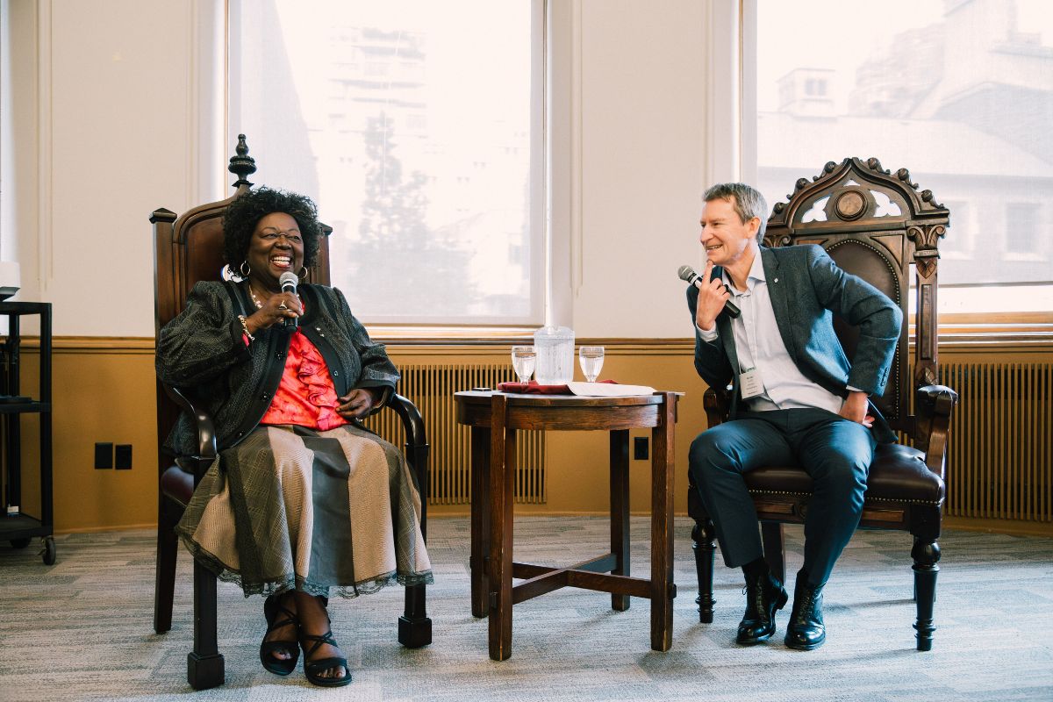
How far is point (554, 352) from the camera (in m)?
2.445
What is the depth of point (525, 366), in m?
2.287
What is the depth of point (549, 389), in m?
2.162
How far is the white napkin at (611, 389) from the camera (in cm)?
213.7
